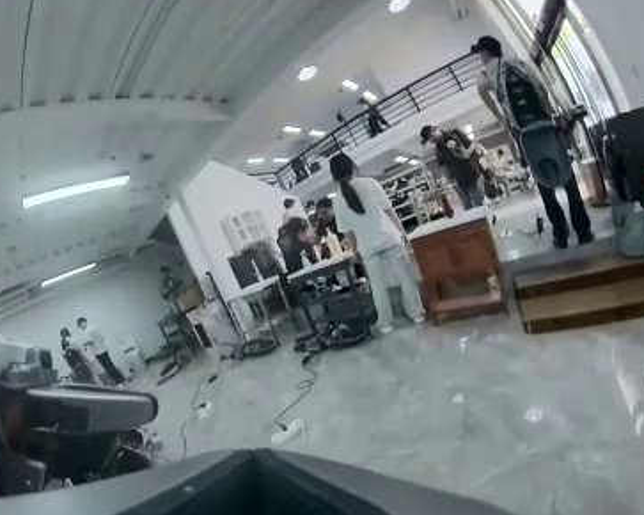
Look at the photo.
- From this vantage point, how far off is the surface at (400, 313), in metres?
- It's about 2.68 m away.
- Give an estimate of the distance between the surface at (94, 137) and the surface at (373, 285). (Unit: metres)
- I get 3.02 m.
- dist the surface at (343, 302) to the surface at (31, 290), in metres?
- The distance is about 5.53 m.
